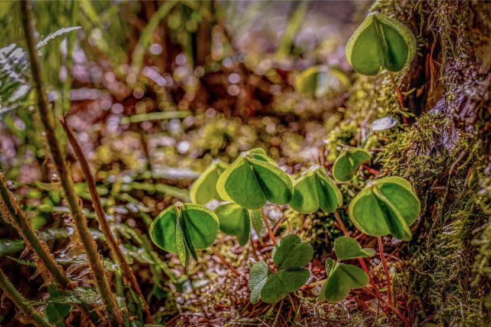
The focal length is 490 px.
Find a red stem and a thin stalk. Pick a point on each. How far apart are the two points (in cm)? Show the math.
Red stem: at (359, 259), depth ≈ 14.1 cm
Thin stalk: at (104, 222), depth ≈ 15.1 cm
Difference across the image ≈ 7.7 cm
Depth difference = 15.1 − 14.1 = 1.0 cm
Total distance = √(difference across the image² + depth difference²) = √(7.7² + 1.0²) = 7.8 cm
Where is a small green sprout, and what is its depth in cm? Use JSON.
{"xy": [255, 181], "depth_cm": 14.0}
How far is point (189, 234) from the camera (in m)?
0.145
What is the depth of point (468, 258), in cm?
12.9
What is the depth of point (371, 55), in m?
0.145
